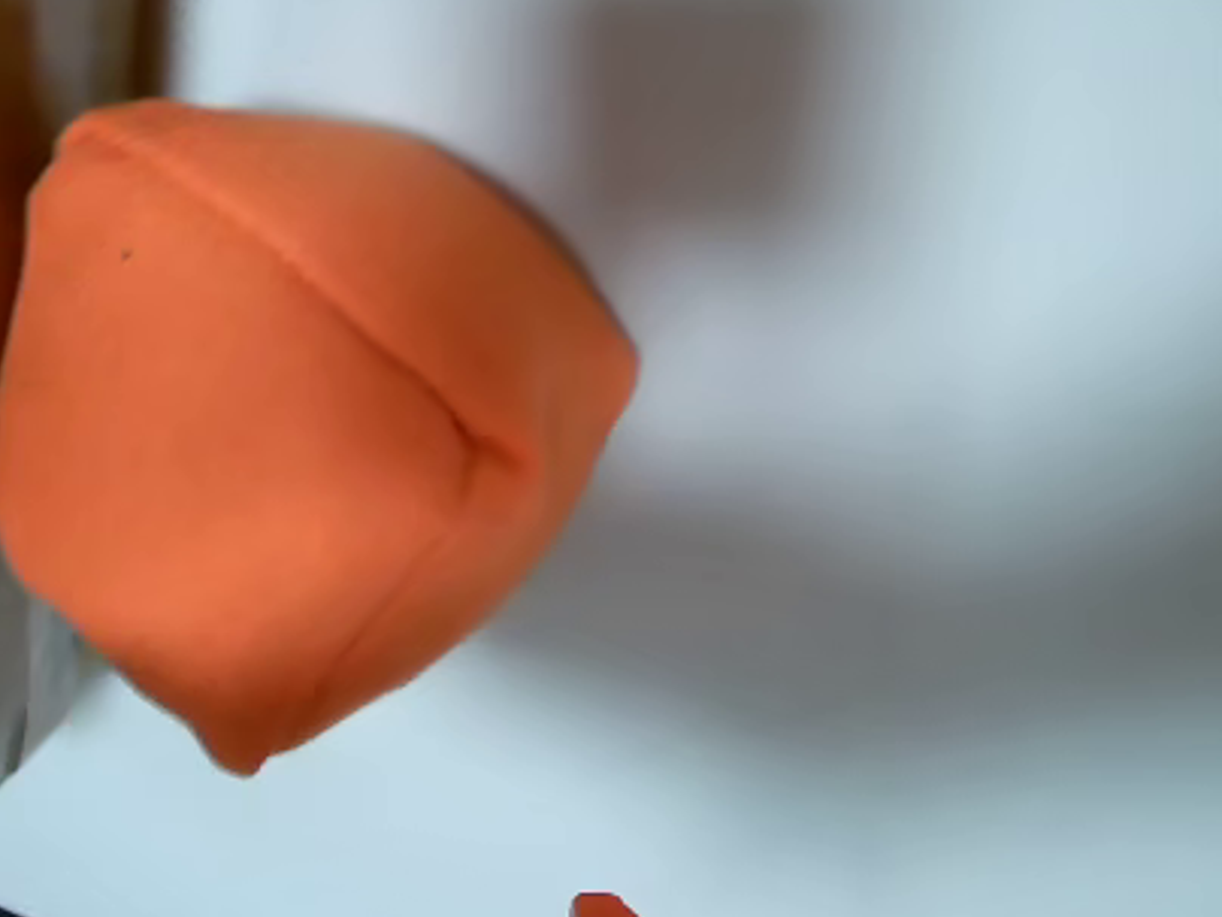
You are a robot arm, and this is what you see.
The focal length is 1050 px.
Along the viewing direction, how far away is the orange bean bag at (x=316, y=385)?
8.5 centimeters.
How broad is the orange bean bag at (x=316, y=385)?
5.5 centimeters.
